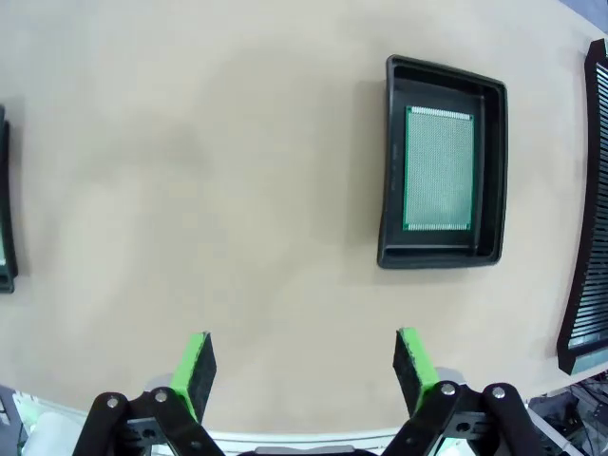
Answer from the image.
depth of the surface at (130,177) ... 28.2 centimeters
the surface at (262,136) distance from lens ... 29.3 centimeters
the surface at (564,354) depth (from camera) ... 36.9 centimeters
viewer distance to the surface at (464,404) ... 9.1 centimeters
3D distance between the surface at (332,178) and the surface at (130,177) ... 18.5 centimeters
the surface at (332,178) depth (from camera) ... 30.7 centimeters
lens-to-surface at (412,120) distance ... 30.7 centimeters
